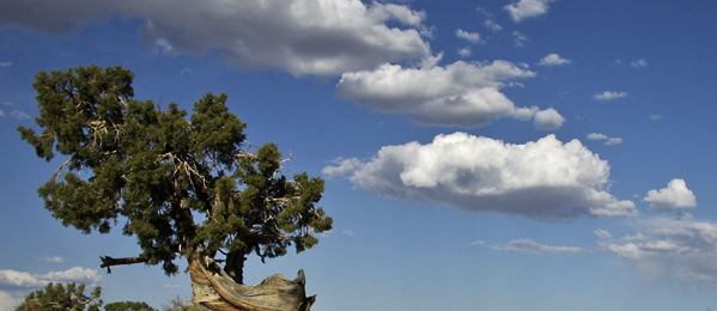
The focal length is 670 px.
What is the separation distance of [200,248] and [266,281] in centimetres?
163

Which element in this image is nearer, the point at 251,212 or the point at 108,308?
the point at 251,212

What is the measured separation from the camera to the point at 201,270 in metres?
15.3

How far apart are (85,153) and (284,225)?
184 inches

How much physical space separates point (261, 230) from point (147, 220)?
236cm

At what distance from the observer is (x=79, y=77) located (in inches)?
660

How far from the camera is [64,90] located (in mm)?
16918

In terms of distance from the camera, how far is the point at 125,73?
17.1m

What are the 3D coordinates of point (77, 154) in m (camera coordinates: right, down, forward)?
(-6.20, 0.03, 16.61)

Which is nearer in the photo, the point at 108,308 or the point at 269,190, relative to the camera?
the point at 269,190

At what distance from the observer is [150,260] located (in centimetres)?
1591

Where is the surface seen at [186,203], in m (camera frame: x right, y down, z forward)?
(-3.64, 1.09, 15.53)

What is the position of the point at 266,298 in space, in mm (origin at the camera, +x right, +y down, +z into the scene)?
(-1887, 3058, 14735)

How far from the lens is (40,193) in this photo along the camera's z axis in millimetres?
16439

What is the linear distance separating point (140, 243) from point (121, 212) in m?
0.88

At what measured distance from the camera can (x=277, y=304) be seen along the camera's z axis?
14.7 metres

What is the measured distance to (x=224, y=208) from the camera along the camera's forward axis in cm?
1528

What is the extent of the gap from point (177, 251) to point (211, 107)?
337 centimetres

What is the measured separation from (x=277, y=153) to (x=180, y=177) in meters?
2.15

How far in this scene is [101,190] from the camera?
15.6 meters
